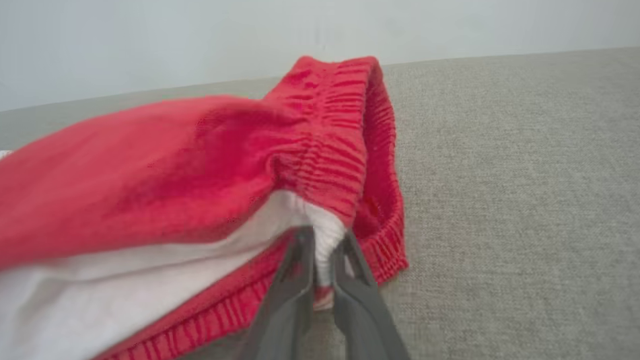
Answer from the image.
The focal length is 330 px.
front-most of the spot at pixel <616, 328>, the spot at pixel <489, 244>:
The spot at pixel <616, 328>
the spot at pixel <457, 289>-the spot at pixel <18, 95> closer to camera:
The spot at pixel <457, 289>
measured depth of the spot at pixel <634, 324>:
9.3 centimeters
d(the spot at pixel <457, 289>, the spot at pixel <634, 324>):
5.5 centimeters
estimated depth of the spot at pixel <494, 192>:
14.8 centimeters
